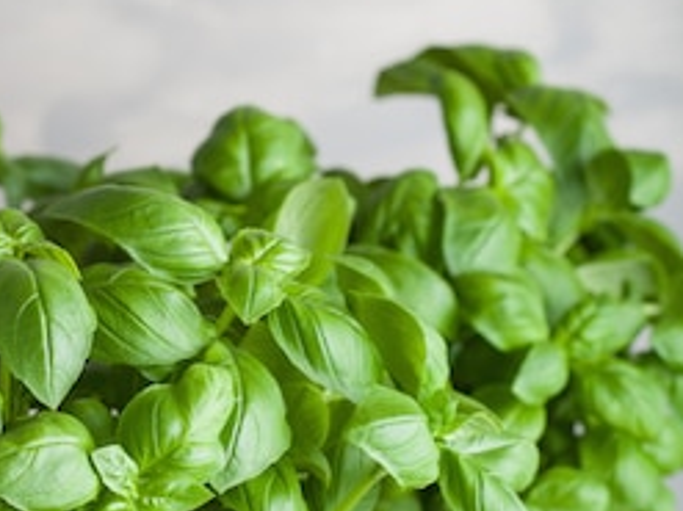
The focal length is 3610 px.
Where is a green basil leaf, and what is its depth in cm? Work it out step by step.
Location: (147, 227)
Endpoints: (48, 203), (225, 255)
Span in pixels = sqrt((225 - 48)^2 + (255 - 203)^2) = 184 px
Actual span ≈ 4.7 cm
Depth = focal length * actual span / span in pixels = 3610 * 4.7 / 184 = 92.2 cm
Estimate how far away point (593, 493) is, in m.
1.130
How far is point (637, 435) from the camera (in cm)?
113.2
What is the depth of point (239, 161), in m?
1.129
